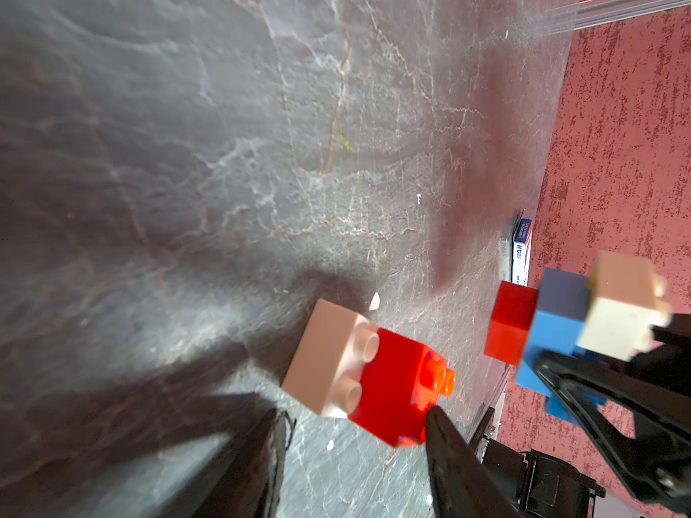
**The point at <580, 220> closer than the point at <516, 56>? Yes or no?**
No.

**What's the straight distance from the point at <688, 62> over to the point at <326, 160>?**
Looks like 829 millimetres.

**what is distance of the point at <326, 160> to the camera**
99 millimetres from the camera.

**What's the 3D distance the point at <580, 220> to the point at <516, 56>?**
Close to 512 millimetres.

**depth from camera for the point at <261, 273>**
I'd estimate 86 millimetres.

**So how far away from us is the point at <688, 62> in this picture?**
Looks like 520 millimetres.

